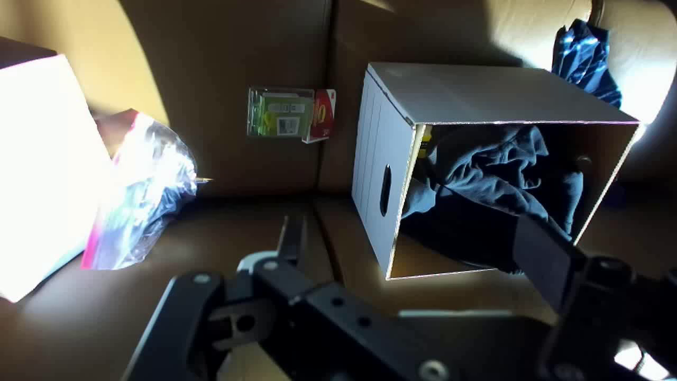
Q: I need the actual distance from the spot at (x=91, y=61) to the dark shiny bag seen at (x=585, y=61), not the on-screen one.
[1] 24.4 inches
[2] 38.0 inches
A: [2] 38.0 inches
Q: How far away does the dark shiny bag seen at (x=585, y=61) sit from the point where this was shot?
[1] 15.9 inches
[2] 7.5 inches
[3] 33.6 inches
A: [3] 33.6 inches
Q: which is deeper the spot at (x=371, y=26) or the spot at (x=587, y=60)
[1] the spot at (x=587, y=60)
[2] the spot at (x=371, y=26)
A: [1] the spot at (x=587, y=60)
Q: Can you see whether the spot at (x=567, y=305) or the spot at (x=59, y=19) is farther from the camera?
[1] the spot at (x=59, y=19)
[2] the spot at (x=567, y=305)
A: [1] the spot at (x=59, y=19)
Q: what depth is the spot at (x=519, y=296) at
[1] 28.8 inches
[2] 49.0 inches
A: [1] 28.8 inches
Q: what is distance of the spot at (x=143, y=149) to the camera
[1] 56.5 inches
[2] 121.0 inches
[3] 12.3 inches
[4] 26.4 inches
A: [4] 26.4 inches
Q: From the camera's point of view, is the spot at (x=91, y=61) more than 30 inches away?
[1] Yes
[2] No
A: [2] No
